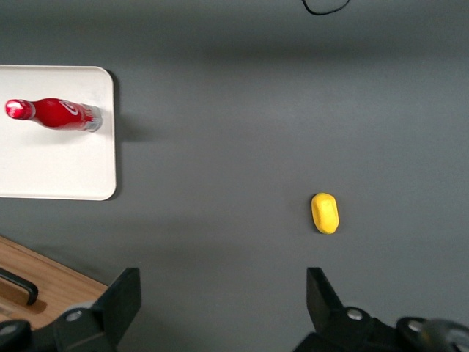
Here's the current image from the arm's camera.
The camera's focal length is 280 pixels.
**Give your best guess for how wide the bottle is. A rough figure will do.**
5 cm

